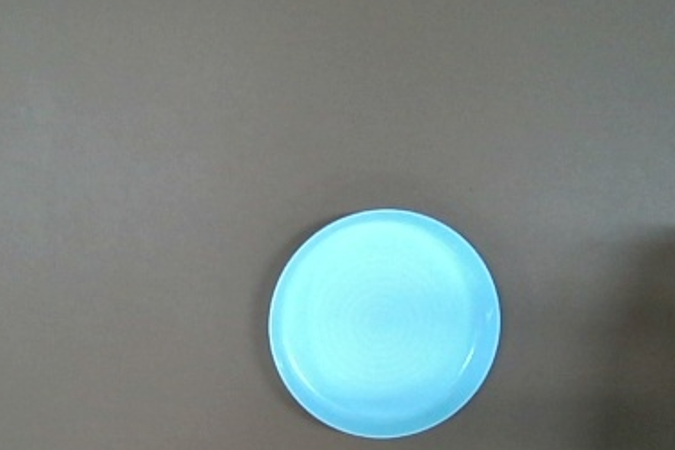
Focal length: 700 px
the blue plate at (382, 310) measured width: 186 mm
